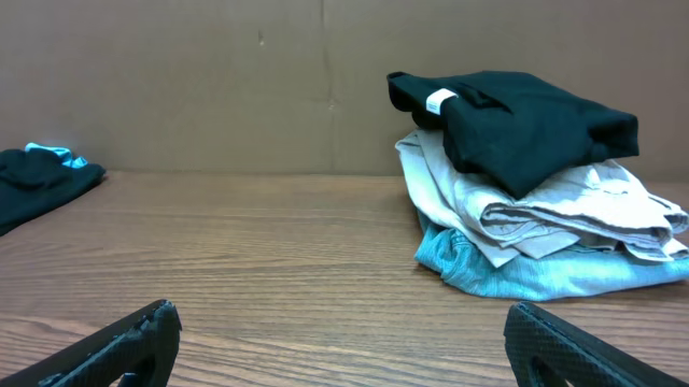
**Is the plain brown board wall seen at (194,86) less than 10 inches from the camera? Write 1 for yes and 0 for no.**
0

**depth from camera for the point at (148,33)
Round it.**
Roughly 56 centimetres.

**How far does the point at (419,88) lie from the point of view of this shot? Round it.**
Close to 41 centimetres.

